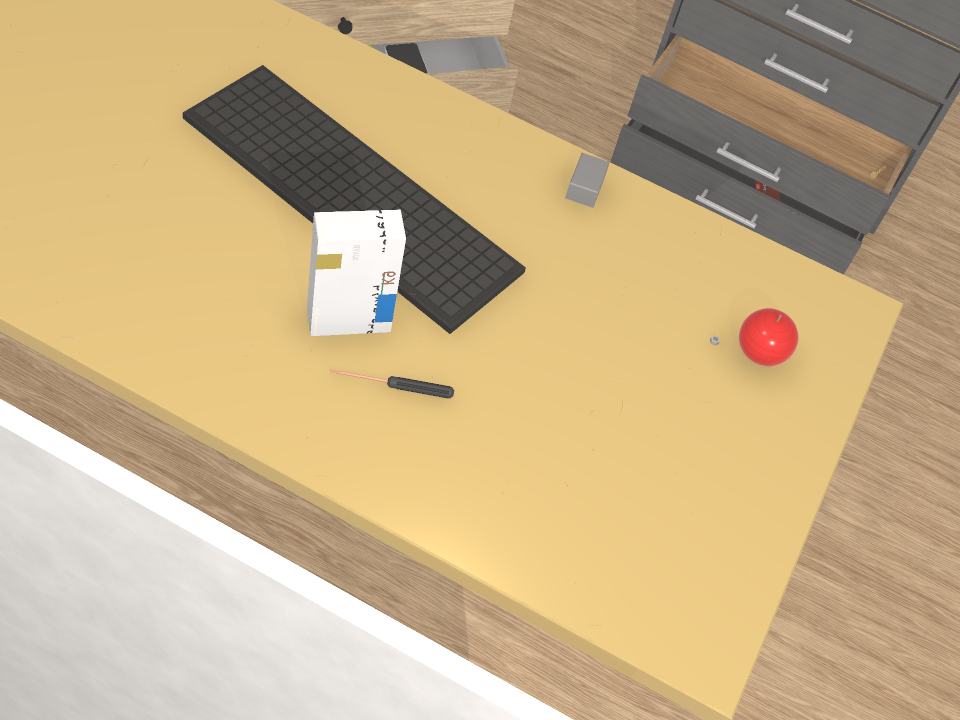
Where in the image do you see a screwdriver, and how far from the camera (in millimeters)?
(409, 385), 1387 millimeters

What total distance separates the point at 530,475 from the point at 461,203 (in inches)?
14.81

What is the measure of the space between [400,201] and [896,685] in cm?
131.2

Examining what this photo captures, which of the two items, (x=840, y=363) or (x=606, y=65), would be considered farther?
(x=606, y=65)

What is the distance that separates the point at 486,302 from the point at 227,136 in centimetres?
37.1

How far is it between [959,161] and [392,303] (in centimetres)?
209.2

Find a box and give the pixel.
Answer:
[354, 271]

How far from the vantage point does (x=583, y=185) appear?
1573 mm

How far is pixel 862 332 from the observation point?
5.067 feet

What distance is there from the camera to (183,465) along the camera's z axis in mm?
2285

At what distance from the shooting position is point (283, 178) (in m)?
1.522

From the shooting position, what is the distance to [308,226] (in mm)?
1508

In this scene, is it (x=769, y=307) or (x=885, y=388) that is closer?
(x=769, y=307)

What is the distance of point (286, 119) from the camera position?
158.2 cm

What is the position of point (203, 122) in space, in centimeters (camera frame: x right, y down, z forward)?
(-32.8, -28.2, 155.8)

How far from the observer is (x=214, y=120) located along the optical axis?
1559 millimetres

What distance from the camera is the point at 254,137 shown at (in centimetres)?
155.3

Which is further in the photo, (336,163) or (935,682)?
(935,682)

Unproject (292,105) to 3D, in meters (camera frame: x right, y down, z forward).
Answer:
(-0.228, -0.309, 1.593)
